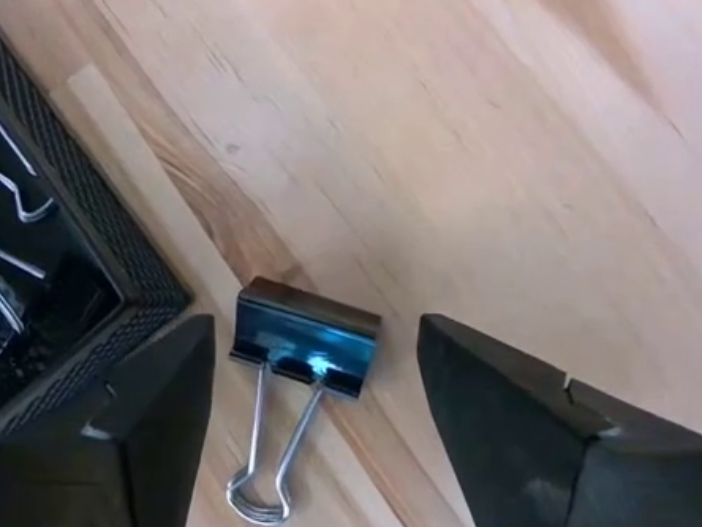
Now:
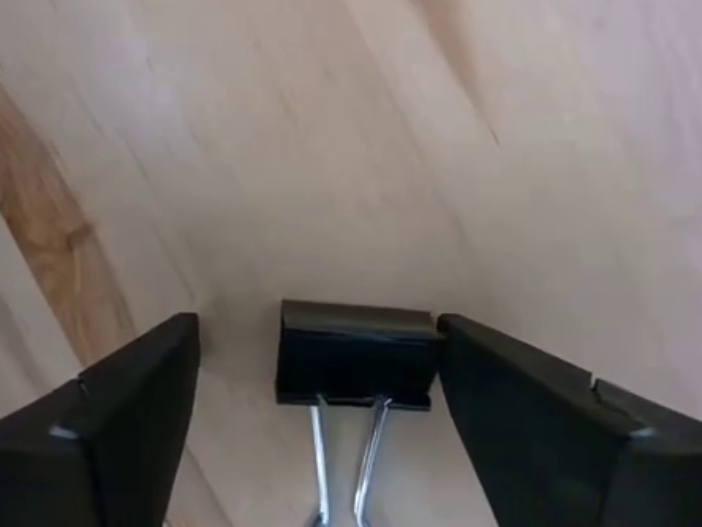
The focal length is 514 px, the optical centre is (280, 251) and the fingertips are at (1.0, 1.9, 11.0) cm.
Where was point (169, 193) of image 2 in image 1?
[364, 228]
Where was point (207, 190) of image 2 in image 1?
[398, 220]
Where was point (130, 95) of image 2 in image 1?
[320, 150]
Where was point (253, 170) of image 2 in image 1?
[437, 196]
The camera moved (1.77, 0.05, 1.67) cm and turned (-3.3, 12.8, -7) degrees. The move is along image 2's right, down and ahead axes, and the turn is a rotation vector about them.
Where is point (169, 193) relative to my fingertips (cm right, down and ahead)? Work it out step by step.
In image 1: (364, 228)
Lens distortion: small
Without the rotation = (364, 228) rotated by (3.3, -12.8, 7) degrees = (253, 202)
Disparity in x = 253 - 169 = 84 px
Pixels from centre = 253 - 280 = -27 px
Depth = (focal length * move right - pixels from centre * move ahead) / disparity = (514 * 1.77 - (-27) * 1.67) / 84 = (909.78 - (-45.09)) / 84 = 954.87 / 84 = 11.4 cm
Right of the camera = (x - centre x) * depth / focal length = (169 - 280) * 11.4 / 514 = -2.5 cm
Down from the camera = (y - centre y) * depth / focal length = (193 - 251) * 11.4 / 514 = -1.3 cm
From the fingertips = (right, down, depth) - fingertips = (-2.5, -1.3, 11.4) - (1.0, 1.9, 11.0) = (-3.5, -3.2, 0.4) cm
Would closing now pinch that exact spot? no
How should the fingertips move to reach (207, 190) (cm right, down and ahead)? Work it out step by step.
In image 1: (398, 220)
Lens distortion: small
Without the rotation = (398, 220) rotated by (3.3, -12.8, 7) degrees = (286, 199)
Disparity in x = 286 - 207 = 79 px
Pixels from centre = 286 - 280 = 6 px
Depth = (focal length * move right - pixels from centre * move ahead) / disparity = (514 * 1.77 - 6 * 1.67) / 79 = (909.78 - 10.02) / 79 = 899.76 / 79 = 11.4 cm
Right of the camera = (x - centre x) * depth / focal length = (207 - 280) * 11.4 / 514 = -1.6 cm
Down from the camera = (y - centre y) * depth / focal length = (190 - 251) * 11.4 / 514 = -1.4 cm
From the fingertips = (right, down, depth) - fingertips = (-1.6, -1.4, 11.4) - (1.0, 1.9, 11.0) = (-2.6, -3.3, 0.4) cm
Would closing now pinch that exact spot? no
